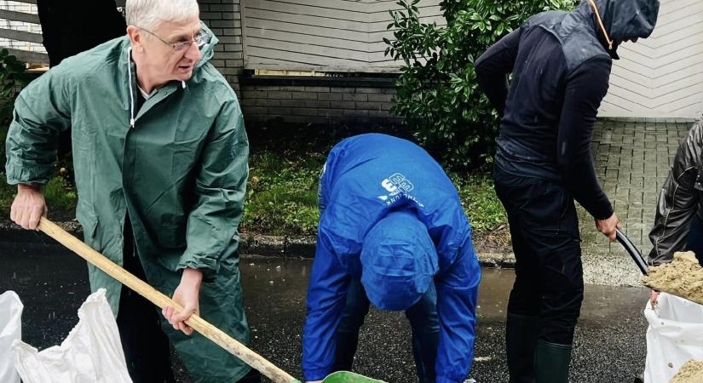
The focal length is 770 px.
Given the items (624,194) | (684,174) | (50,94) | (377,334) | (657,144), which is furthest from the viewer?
(657,144)

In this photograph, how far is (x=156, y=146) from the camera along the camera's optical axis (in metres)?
2.57

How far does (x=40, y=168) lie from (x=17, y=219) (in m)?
0.24

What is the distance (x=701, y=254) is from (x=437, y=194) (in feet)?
4.59

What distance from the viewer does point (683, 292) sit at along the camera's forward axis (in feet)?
9.16

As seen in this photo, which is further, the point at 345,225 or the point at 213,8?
the point at 213,8

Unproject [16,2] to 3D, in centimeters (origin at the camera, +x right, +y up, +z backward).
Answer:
(-367, 207, -841)

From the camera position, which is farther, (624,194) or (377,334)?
(624,194)

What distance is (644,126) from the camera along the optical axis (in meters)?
8.24

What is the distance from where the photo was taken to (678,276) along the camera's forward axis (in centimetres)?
281

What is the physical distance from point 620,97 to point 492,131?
266cm

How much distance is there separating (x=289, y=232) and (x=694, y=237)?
123 inches

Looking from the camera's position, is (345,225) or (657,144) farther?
(657,144)

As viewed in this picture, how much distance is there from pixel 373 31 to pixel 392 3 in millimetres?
336

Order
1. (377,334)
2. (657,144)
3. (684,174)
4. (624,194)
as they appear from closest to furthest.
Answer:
(684,174)
(377,334)
(624,194)
(657,144)

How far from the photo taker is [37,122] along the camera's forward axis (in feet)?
8.78

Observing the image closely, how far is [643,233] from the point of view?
5.73m

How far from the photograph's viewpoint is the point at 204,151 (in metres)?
2.64

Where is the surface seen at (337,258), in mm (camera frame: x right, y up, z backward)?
(-53, -245, -2805)

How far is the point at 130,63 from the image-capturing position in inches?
101

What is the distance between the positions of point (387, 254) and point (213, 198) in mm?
634

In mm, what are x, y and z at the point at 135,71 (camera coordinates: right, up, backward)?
(-724, 402, -2574)

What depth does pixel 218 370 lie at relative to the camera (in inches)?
116
